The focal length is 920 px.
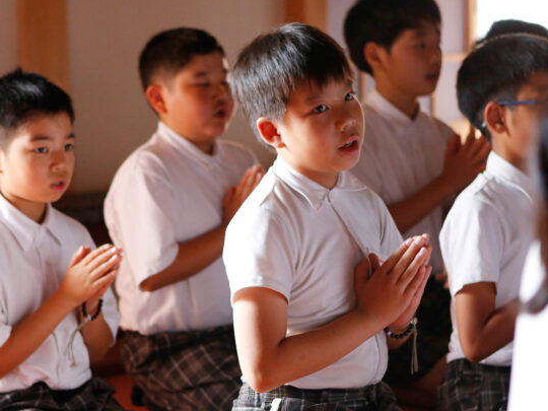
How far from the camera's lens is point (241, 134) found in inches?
158

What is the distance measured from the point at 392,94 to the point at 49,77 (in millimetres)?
1319

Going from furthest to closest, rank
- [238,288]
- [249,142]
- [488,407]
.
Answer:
[249,142], [488,407], [238,288]

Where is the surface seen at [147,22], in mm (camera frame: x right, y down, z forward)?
(-506, -731, 3703)

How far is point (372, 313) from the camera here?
149 centimetres

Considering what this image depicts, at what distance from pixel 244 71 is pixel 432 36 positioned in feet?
4.54

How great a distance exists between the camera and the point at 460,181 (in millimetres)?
2627

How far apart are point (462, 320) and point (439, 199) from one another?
85cm

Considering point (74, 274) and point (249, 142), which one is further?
point (249, 142)

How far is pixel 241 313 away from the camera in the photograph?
145 cm

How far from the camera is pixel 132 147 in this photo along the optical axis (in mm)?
3704

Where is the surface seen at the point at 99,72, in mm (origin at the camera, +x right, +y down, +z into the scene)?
(-677, -518, 3591)

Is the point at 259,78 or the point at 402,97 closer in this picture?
the point at 259,78

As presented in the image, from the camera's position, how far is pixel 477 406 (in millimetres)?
1898

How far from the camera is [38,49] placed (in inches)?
133

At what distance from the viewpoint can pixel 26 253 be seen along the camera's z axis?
2.06m

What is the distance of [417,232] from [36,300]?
1220 mm

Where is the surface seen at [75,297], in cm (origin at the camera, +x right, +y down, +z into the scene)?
(-42, 19, 193)

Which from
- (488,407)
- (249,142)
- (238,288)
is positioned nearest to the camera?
(238,288)

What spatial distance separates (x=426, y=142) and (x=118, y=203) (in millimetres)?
993

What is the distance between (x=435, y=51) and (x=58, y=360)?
153cm

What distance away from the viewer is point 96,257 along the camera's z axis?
192 cm

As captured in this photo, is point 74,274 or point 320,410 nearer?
point 320,410
